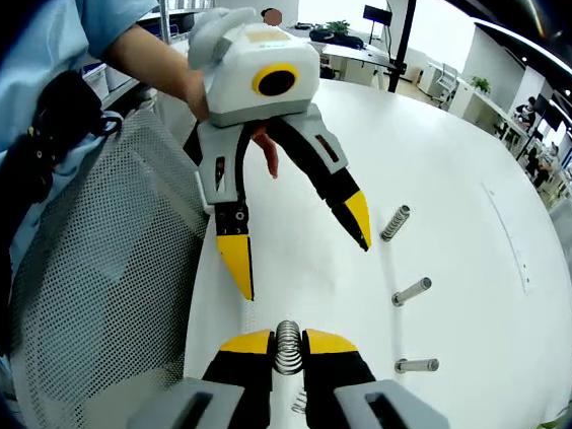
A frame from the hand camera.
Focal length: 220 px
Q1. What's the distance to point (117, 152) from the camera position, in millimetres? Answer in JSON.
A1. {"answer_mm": 165}

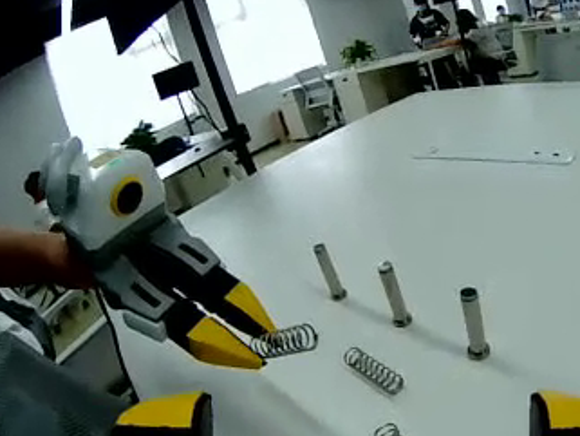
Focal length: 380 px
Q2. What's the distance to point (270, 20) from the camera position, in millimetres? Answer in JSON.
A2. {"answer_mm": 4856}

